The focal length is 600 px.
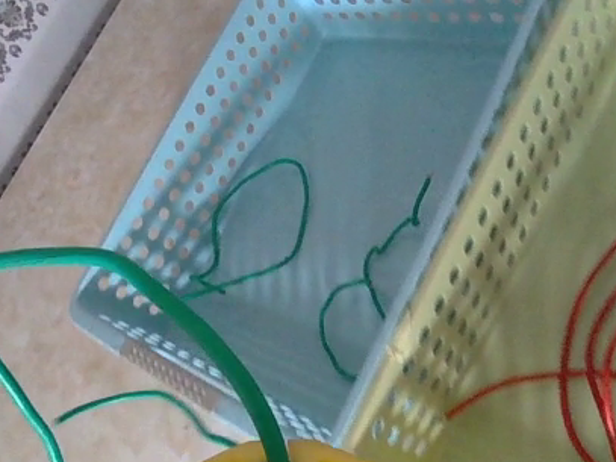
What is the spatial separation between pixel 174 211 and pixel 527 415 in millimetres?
250

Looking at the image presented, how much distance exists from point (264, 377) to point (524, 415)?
15.2cm

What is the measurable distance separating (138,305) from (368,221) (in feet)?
0.51

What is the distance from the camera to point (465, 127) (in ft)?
1.23

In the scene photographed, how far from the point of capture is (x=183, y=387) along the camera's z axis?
0.29 m

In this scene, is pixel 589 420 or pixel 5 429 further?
pixel 5 429

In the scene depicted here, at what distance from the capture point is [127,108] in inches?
22.68

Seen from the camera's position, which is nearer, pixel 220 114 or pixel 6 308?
pixel 220 114

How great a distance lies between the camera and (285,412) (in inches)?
13.09

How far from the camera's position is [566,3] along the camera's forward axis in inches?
11.13

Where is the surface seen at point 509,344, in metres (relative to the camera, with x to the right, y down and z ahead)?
(0.101, 0.058, 0.305)

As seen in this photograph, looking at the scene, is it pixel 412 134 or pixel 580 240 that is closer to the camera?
pixel 580 240

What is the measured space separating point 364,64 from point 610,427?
294 millimetres

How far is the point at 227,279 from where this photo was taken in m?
0.41

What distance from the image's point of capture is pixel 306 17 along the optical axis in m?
0.45

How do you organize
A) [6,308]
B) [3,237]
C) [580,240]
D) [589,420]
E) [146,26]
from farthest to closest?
[146,26] → [3,237] → [6,308] → [580,240] → [589,420]

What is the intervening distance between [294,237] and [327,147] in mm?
70

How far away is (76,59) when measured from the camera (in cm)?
73.3

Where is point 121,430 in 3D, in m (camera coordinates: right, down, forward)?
(-0.130, 0.140, 0.405)

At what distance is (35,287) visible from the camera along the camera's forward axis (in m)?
0.53

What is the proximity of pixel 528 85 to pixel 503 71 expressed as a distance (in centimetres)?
1.4

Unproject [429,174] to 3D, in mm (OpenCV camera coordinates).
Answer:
(74, -34, 373)

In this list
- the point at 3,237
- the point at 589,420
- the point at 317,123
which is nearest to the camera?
the point at 589,420
